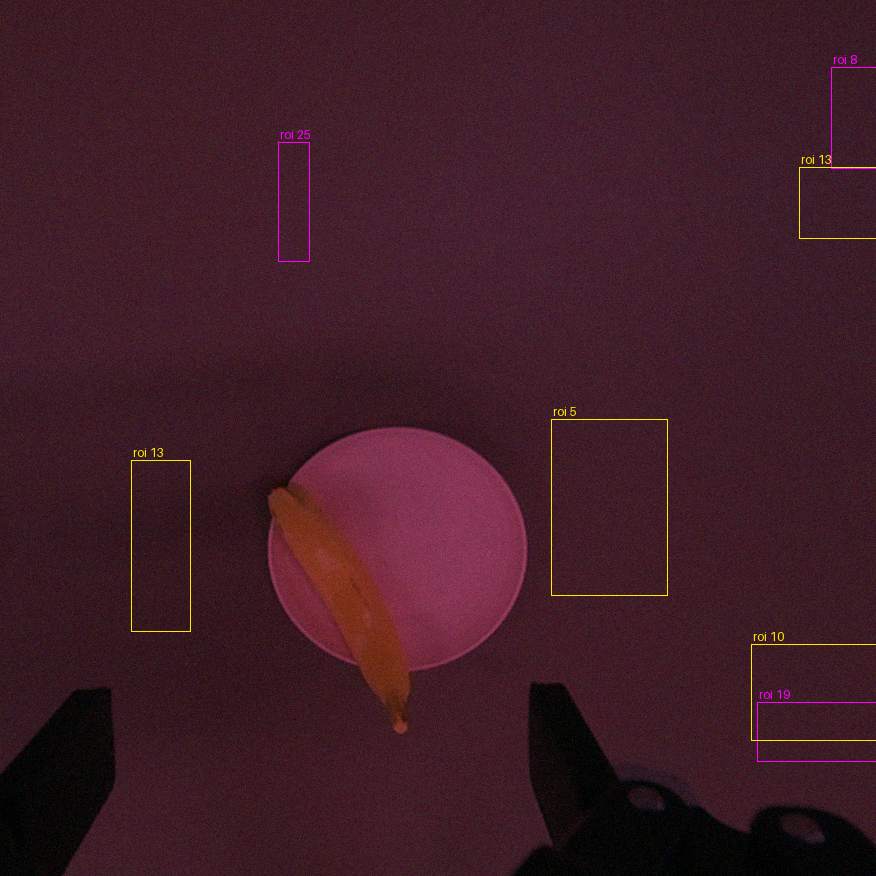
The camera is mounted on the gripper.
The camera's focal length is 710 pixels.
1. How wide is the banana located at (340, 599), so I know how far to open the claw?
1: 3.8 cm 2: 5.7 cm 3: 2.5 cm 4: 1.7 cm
1
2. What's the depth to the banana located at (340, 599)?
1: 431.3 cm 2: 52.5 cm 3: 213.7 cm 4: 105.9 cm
2
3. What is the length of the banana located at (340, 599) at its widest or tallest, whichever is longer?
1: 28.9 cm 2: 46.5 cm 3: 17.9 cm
3
